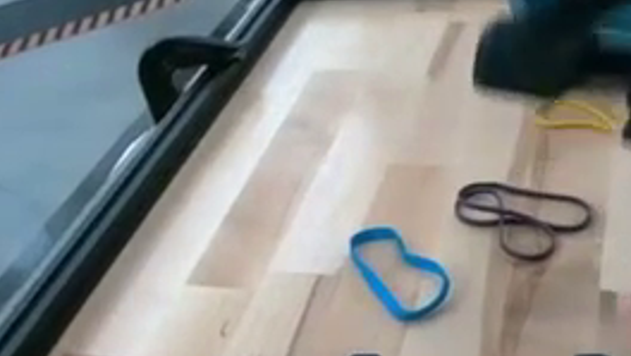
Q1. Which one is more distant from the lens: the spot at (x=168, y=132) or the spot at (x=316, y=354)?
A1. the spot at (x=168, y=132)

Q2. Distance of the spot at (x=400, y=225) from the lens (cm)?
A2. 42.6 cm

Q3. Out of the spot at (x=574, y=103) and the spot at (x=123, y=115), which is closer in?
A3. the spot at (x=574, y=103)

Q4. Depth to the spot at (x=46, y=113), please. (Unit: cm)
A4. 249.4 cm

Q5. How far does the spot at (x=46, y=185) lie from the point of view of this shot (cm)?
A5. 217.3 cm

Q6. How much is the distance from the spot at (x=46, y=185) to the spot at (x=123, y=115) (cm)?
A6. 33.1 cm

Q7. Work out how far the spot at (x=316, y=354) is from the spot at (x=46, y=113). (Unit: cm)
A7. 229.3 cm

